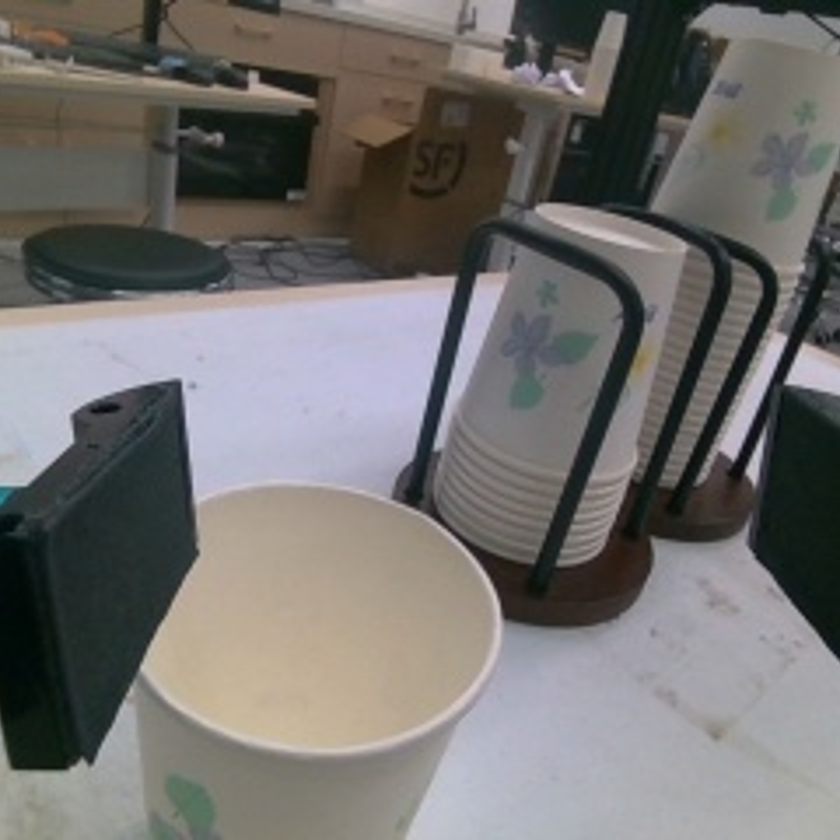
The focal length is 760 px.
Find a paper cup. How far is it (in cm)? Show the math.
Location: (743, 187)
Edge pixels: (699, 116), (832, 169)
Apparent size = sqrt((832 - 699)^2 + (169 - 116)^2) = 143 px
Physical size: about 5.5 cm
Depth = focal length * physical size / apparent size = 760 * 5.5 / 143 = 29.2 cm
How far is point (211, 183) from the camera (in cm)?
267.8
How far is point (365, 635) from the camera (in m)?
0.18
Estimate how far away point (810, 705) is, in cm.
25.9
